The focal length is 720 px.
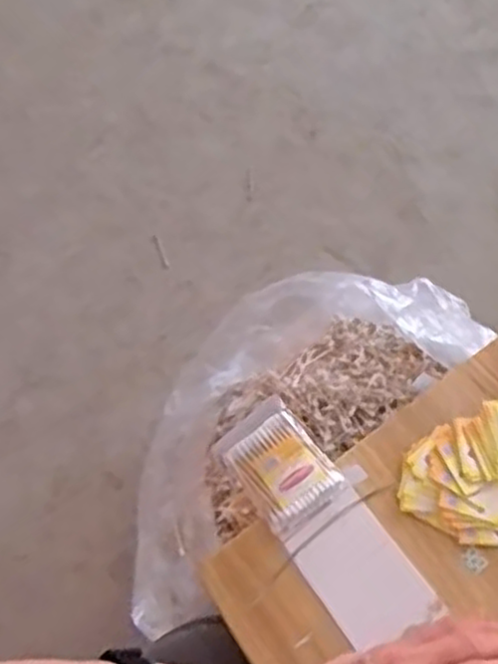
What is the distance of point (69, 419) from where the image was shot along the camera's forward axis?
3.779ft

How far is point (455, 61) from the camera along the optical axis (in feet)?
4.993

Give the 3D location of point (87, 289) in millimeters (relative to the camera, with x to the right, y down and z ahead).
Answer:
(-281, -79, 1312)

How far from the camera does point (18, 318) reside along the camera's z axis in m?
1.288

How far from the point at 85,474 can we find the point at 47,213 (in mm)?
557

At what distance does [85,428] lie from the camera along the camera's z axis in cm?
114.3

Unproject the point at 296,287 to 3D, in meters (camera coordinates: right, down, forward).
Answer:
(0.062, -0.060, 0.944)

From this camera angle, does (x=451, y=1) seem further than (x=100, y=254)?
Yes

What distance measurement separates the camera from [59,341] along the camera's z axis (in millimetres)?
1215

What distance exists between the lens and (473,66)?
4.944 feet

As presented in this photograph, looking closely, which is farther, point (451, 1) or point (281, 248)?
point (451, 1)

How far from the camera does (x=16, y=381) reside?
120.5 centimetres

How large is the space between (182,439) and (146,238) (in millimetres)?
508

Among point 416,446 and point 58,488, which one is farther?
point 58,488

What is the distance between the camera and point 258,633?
1.628ft

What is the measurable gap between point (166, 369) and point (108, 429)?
123 millimetres

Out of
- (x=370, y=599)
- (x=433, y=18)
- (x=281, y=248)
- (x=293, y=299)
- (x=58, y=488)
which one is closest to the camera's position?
(x=370, y=599)

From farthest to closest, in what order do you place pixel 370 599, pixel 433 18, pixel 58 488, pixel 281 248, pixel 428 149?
pixel 433 18 → pixel 428 149 → pixel 281 248 → pixel 58 488 → pixel 370 599

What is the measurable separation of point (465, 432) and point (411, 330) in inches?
14.00

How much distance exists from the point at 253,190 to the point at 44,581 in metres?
0.744

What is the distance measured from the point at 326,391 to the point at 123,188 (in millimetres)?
666

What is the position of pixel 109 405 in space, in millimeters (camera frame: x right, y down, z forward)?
(-211, 109, 1159)

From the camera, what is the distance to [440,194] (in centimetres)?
130.4
